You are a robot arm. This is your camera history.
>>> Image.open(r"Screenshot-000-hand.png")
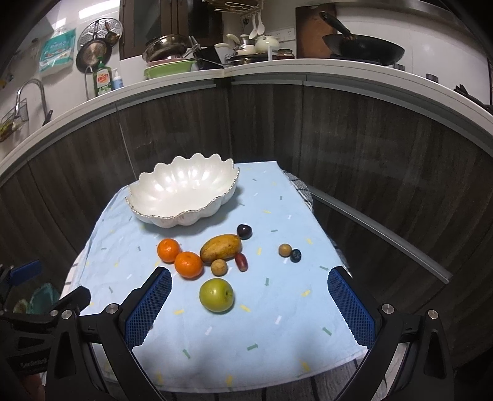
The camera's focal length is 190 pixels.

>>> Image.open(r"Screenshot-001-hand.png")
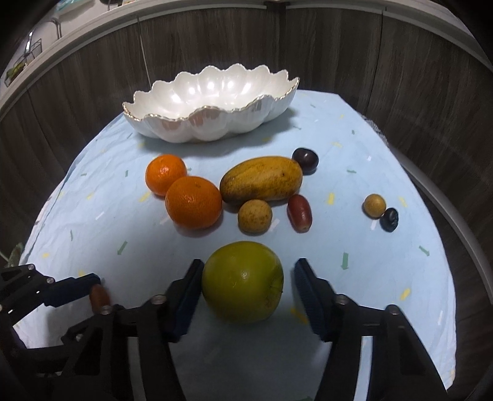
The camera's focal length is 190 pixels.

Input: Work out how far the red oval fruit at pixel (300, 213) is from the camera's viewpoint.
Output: 5.8 in
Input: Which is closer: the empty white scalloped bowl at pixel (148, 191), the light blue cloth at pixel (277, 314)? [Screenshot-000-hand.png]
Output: the light blue cloth
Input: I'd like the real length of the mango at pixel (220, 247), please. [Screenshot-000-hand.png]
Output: 2.8 in
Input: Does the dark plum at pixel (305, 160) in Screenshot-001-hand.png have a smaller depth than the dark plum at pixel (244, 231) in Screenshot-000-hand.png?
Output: yes
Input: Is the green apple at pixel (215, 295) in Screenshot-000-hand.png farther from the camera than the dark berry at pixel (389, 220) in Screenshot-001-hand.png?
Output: yes
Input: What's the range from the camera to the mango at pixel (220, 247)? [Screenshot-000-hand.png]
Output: 12.1 in
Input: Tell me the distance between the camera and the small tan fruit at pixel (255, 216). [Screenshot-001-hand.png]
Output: 5.5 in
